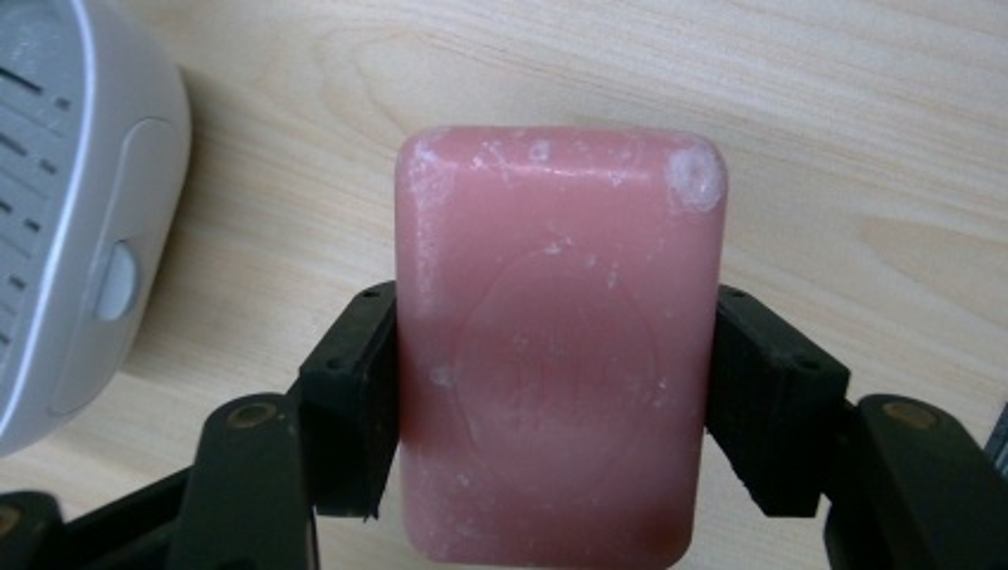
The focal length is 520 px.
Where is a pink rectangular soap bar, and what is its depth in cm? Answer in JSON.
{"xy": [562, 219], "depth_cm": 7.6}
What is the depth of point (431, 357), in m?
0.082
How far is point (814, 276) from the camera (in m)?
0.151
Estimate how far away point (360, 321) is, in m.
0.084
